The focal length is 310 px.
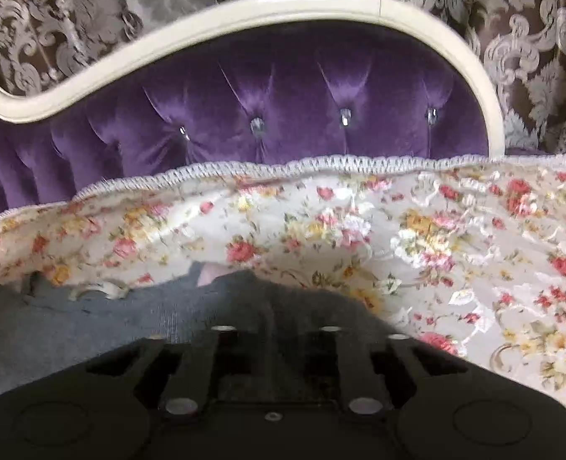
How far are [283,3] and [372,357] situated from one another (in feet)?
1.09

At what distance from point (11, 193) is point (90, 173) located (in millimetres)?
196

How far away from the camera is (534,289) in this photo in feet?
0.48

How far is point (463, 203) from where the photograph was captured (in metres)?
0.22

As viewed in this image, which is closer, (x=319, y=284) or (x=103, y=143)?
(x=319, y=284)

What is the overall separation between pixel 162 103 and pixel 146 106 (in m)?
0.02

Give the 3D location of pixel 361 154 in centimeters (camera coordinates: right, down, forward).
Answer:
(8.4, -8.0, 31.8)

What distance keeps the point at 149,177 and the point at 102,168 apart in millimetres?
81

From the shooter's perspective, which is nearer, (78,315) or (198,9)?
(78,315)

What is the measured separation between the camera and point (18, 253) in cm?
25.3

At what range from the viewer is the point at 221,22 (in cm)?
27.7

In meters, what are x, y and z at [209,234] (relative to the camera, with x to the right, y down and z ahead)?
(-0.056, 0.003, 0.233)

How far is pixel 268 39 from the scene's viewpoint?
276 mm

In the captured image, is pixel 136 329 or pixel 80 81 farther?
pixel 80 81

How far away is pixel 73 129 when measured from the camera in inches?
13.03

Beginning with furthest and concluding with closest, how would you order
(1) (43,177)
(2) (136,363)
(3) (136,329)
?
(1) (43,177) > (3) (136,329) > (2) (136,363)

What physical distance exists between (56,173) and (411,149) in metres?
0.47

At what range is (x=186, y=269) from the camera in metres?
0.20

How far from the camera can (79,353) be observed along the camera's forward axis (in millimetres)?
148

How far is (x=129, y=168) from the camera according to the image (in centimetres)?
34.1

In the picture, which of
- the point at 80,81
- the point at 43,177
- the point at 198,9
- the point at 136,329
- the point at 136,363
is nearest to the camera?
the point at 136,363

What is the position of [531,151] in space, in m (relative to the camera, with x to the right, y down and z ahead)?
(0.356, -0.117, 0.330)

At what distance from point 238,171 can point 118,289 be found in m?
0.17
